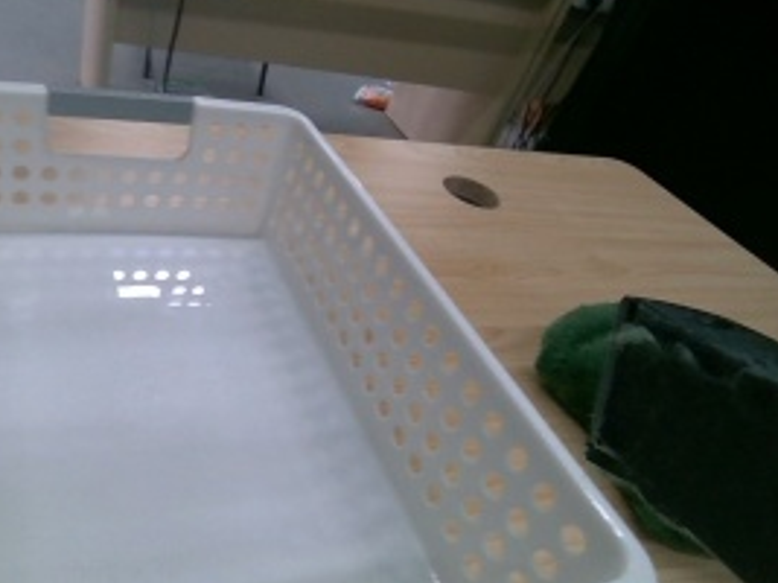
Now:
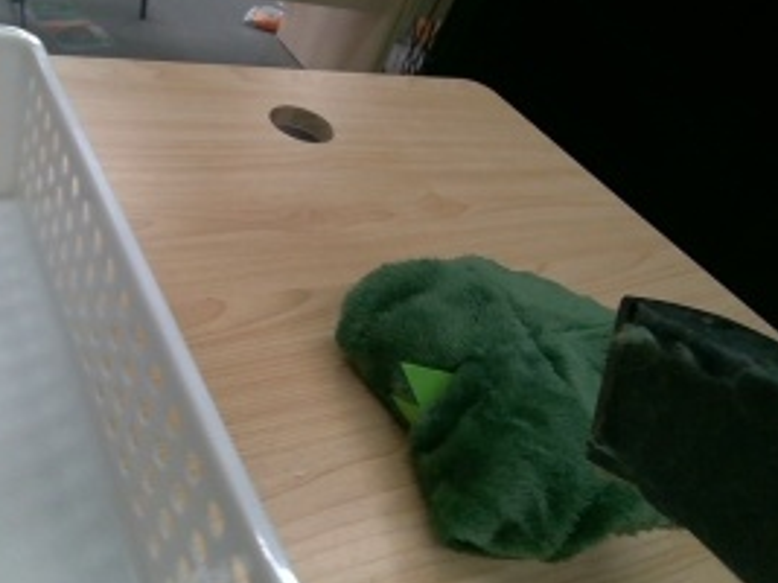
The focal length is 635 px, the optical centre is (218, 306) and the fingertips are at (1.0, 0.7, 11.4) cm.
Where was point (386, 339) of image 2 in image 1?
[588, 366]
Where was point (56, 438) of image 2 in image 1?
[319, 423]
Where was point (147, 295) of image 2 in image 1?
[443, 306]
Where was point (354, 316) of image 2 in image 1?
[556, 346]
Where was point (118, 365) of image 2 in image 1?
[398, 365]
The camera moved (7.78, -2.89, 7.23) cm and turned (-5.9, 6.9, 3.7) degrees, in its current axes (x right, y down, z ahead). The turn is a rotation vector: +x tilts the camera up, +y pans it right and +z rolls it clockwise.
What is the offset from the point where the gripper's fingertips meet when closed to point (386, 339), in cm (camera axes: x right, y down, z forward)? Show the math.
Match in image 1: (588, 366)
Lens distortion: small
Without the rotation = (588, 366) rotated by (5.9, -6.9, -3.7) degrees = (492, 279)
Parallax in x = 492 − 386 = 106 px
Pixels from centre = 492 − 218 = 274 px
Depth = (focal length × move right − pixels from centre × move ahead) / parallax = (635 × 7.78 − 274 × 7.23) / 106 = (4940.3 − 1981.02) / 106 = 2959.28 / 106 = 27.9 cm
Right of the camera = (x − centre x) × depth / focal length = (386 − 218) × 27.9 / 635 = 7.4 cm
Down from the camera = (y − centre y) × depth / focal length = (339 − 306) × 27.9 / 635 = 1.4 cm
Offset = (right, down, depth) − fingertips = (7.4, 1.4, 27.9) − (1.0, 0.7, 11.4) = (6.4, 0.7, 16.5) cm
Would closing now pinch that exact spot? no
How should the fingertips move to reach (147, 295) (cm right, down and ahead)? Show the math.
Match in image 1: (443, 306)
Lens distortion: small
Without the rotation = (443, 306) rotated by (5.9, -6.9, -3.7) degrees = (359, 230)
Parallax in x = 359 − 147 = 212 px
Pixels from centre = 359 − 218 = 141 px
Depth = (focal length × move right − pixels from centre × move ahead) / parallax = (635 × 7.78 − 141 × 7.23) / 212 = (4940.3 − 1019.43) / 212 = 3920.87 / 212 = 18.5 cm
Right of the camera = (x − centre x) × depth / focal length = (147 − 218) × 18.5 / 635 = -2.1 cm
Down from the camera = (y − centre y) × depth / focal length = (295 − 306) × 18.5 / 635 = -0.3 cm
Offset = (right, down, depth) − fingertips = (-2.1, -0.3, 18.5) − (1.0, 0.7, 11.4) = (-3.1, -1.0, 7.1) cm
Would closing now pinch that exact spot? no
